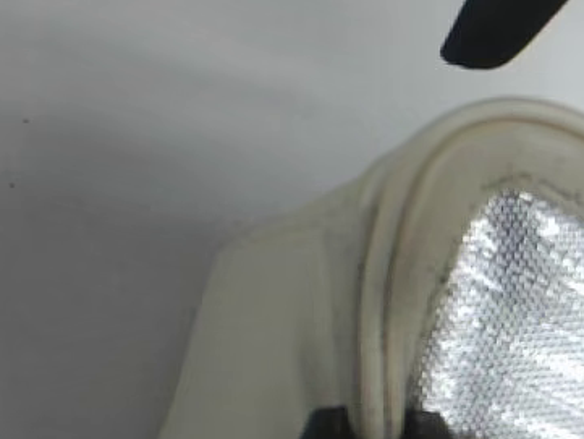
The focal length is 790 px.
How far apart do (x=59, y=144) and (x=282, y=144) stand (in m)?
0.070

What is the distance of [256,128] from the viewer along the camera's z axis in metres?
0.269

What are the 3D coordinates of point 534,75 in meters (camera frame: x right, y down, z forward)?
(0.089, -0.053, 0.288)

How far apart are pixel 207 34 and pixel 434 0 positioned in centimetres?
8.2

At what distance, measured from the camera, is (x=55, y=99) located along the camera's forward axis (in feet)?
0.851

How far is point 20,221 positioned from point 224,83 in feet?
0.254

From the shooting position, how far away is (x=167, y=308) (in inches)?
10.02

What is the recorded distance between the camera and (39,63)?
26.1cm

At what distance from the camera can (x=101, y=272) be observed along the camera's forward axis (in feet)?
0.831

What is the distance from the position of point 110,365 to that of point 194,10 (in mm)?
119

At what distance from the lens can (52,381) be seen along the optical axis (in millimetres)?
246

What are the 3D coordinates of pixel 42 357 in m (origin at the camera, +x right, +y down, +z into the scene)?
(-0.075, 0.042, 0.246)

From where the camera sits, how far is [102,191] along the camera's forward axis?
25.7cm

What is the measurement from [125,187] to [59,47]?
0.159ft

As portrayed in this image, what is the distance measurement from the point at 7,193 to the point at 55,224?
0.017m

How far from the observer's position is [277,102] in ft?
0.890

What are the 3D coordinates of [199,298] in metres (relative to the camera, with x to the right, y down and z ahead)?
(-0.029, 0.025, 0.257)

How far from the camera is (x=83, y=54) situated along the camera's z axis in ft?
0.864
